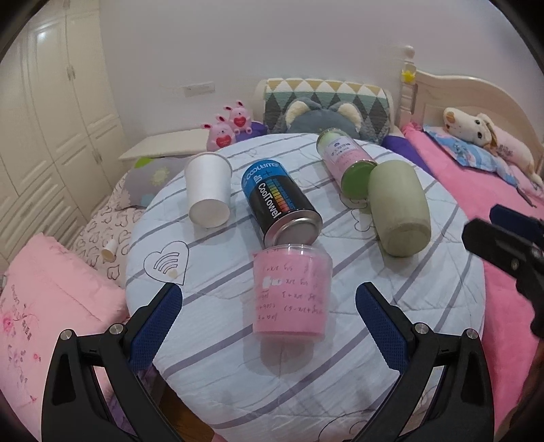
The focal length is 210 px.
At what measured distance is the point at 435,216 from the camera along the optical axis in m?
0.246

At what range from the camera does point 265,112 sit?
99.2 centimetres

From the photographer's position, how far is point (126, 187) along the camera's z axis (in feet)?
3.403

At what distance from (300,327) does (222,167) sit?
225 mm

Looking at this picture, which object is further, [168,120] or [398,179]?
[168,120]

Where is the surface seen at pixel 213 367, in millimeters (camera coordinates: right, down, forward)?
(-45, 121, 141)

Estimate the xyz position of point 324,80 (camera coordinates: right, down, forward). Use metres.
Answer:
(0.308, -0.776, 0.917)

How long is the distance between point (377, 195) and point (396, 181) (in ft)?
0.097

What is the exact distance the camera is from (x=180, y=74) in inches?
43.14

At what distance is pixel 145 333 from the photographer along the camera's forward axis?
66 mm

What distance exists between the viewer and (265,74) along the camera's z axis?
1024 millimetres

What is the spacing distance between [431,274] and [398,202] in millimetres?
95

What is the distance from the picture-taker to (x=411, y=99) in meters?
0.826

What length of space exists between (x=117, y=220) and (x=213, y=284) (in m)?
1.126

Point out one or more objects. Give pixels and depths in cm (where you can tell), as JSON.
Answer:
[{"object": "pink cup", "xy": [292, 292], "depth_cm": 13.8}, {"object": "round striped cushion", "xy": [351, 362], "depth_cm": 13.5}, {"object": "pale green cup", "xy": [398, 207], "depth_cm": 18.7}, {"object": "wardrobe", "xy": [51, 112]}, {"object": "white paper cup", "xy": [208, 194], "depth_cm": 23.6}]

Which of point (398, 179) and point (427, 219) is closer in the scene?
point (427, 219)

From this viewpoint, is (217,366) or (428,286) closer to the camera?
(217,366)

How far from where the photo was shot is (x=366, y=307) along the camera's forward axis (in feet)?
0.307
